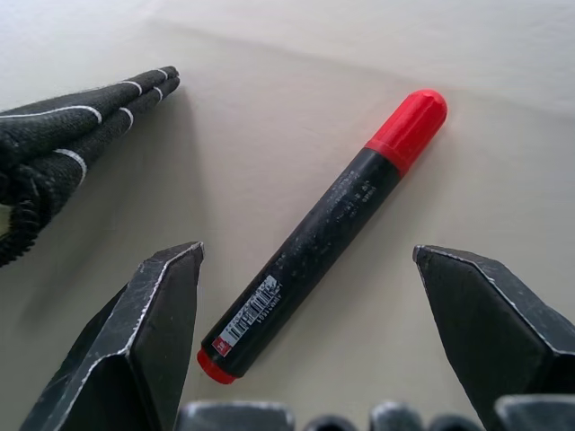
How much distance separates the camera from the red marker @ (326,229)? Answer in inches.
Approximately 4.7 inches.
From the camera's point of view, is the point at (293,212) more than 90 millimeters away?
Yes.
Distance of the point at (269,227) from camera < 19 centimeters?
Yes.
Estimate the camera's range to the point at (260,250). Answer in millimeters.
Approximately 131 millimeters.
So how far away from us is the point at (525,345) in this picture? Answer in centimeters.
Approximately 6.1 centimeters.
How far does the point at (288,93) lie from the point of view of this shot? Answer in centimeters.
Approximately 13.9 centimeters.
